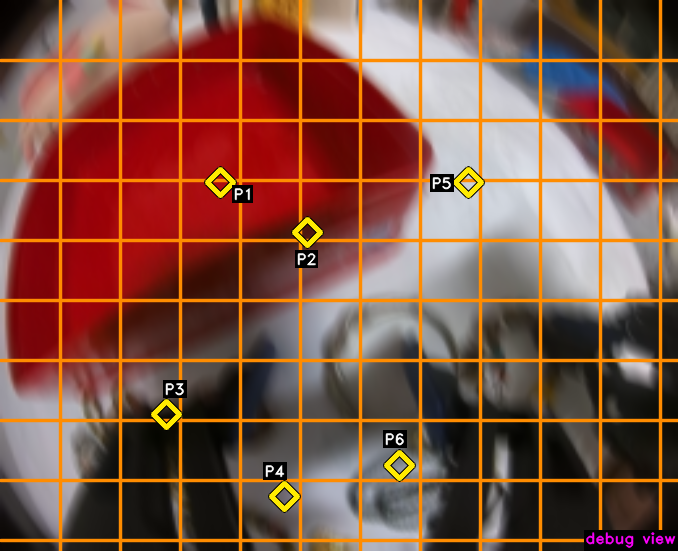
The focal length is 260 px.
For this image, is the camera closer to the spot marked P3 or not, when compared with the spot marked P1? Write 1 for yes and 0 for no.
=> 1
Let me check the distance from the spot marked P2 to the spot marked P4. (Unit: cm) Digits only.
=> 12.6
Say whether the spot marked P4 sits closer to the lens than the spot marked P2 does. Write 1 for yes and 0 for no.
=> 0
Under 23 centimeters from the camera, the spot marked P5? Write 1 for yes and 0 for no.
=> 1
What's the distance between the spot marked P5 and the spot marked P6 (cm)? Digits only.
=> 17.4
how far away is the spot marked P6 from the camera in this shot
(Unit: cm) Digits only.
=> 10.1
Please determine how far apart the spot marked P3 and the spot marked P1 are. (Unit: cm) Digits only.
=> 13.6
